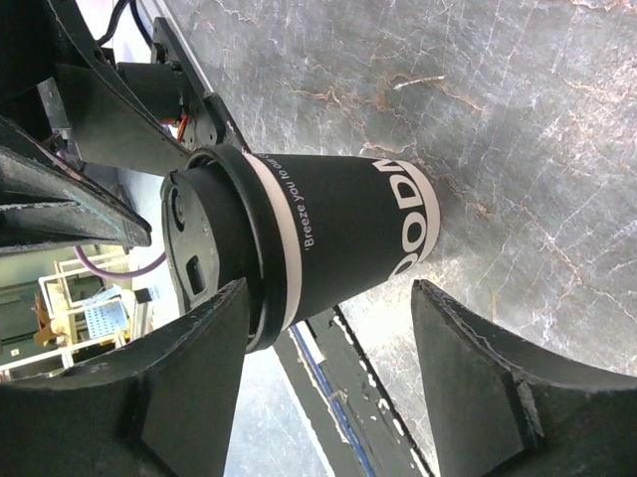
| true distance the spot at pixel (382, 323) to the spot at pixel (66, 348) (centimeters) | 418.1 |
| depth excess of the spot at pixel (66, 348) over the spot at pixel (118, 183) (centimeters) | 291.3 |
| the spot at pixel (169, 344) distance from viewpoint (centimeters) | 9.0 |
